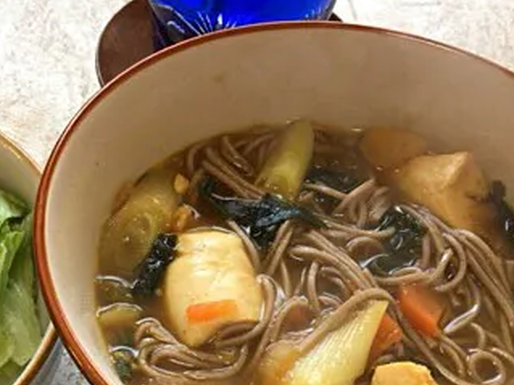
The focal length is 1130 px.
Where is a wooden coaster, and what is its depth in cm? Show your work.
Location: (129, 39)
Opposite edges: (97, 52), (335, 16)
Size in the image = sqrt((335 - 97)^2 + (52 - 16)^2) = 241 px
Real size ≈ 9.9 cm
Distance = focal length * real size / size in the image = 1130 * 9.9 / 241 = 46.4 cm
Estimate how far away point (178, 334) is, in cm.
36.0
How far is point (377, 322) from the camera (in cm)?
35.6
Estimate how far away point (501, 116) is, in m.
0.379
